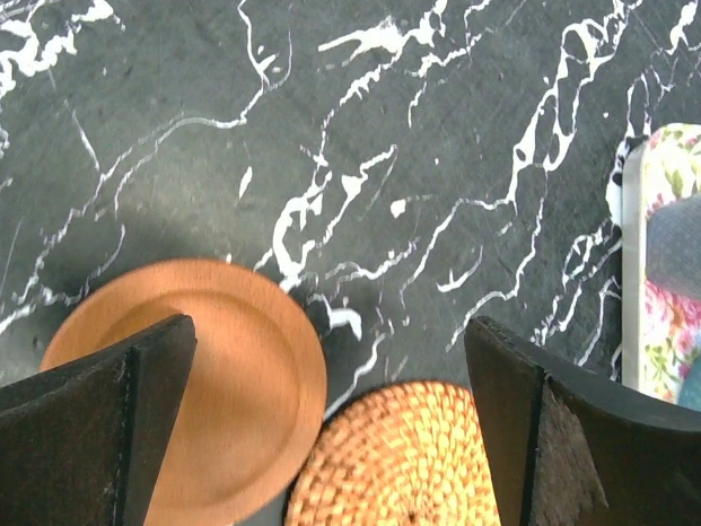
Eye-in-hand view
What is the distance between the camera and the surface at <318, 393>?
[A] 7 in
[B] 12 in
[A]
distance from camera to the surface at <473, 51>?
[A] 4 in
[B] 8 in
[B]
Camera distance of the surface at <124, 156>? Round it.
6 in
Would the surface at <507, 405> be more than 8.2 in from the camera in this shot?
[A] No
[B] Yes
[A]
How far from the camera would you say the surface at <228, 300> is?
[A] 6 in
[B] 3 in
[A]
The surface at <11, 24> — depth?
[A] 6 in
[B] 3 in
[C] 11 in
[A]
